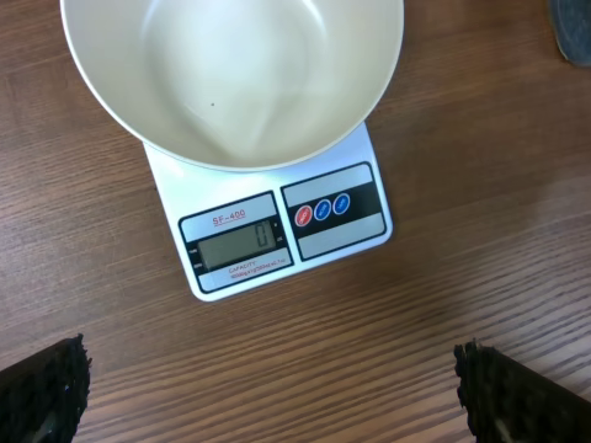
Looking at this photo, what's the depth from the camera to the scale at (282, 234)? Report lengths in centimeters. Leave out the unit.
28.0
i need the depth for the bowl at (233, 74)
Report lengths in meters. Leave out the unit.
0.255
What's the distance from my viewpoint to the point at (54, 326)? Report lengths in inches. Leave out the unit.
10.7
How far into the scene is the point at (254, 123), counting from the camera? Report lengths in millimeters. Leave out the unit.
257
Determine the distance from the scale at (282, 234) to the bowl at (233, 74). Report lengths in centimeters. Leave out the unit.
11.1
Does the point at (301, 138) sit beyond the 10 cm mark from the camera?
yes
